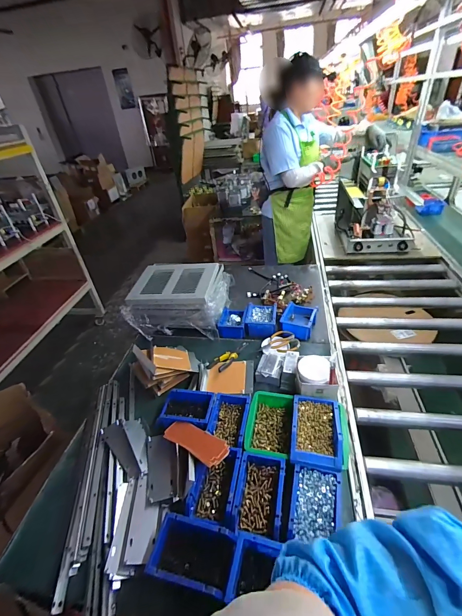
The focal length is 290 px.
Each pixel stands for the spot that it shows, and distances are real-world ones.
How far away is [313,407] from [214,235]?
5.760 feet

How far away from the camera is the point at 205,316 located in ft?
3.479

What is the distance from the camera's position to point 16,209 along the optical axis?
1.646m

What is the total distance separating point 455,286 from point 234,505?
4.396 feet

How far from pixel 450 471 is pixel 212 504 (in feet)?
1.926

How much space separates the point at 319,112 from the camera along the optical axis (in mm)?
2172

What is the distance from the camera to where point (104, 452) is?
0.766m

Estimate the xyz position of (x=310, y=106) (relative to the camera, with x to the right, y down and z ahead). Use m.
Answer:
(0.399, -1.009, 1.450)

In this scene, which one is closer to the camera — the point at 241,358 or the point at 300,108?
the point at 241,358

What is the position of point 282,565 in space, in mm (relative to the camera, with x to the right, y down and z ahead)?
(54, 269, 303)

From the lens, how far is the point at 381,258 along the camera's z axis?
4.929 feet

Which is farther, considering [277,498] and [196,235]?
[196,235]

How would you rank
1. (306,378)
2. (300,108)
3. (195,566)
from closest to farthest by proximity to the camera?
(195,566) < (306,378) < (300,108)

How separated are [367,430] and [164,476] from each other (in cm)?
114.3

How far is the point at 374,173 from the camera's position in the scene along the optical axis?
1.442 m

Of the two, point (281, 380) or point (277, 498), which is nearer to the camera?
point (277, 498)

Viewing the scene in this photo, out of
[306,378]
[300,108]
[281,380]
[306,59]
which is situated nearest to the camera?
[306,378]

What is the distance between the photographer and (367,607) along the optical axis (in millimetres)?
251

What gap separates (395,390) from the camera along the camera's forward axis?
44.20 inches

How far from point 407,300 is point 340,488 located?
897mm

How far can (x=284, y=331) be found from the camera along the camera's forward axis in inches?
42.20

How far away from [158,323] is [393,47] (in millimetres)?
2102

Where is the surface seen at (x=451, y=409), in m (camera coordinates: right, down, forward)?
(1.209, 0.558, 1.591)
